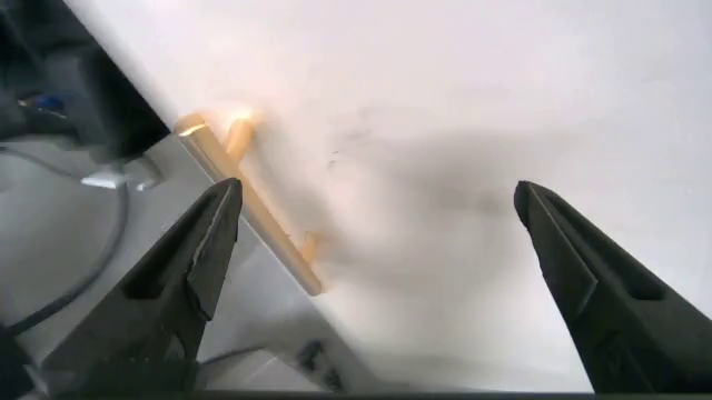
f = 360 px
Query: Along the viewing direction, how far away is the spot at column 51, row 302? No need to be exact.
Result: 67 centimetres.
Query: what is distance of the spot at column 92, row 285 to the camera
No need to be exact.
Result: 68 centimetres.
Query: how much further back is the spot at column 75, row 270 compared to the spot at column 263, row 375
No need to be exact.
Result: 13 centimetres.
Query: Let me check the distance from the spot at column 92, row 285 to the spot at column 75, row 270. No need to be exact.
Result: 4 centimetres.
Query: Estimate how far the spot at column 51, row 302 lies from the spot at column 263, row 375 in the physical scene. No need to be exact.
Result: 46 centimetres.
